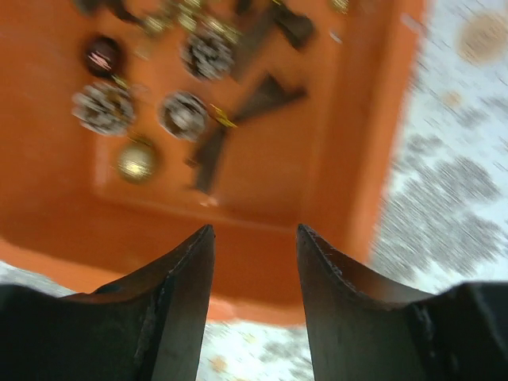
0.06 m of clearance, enough for the gold ball at (x=138, y=160)?
Options: No | Yes
Yes
What distance separates the gold ball at (x=138, y=160) from the camera?
Options: 0.17 m | 0.29 m
0.29 m
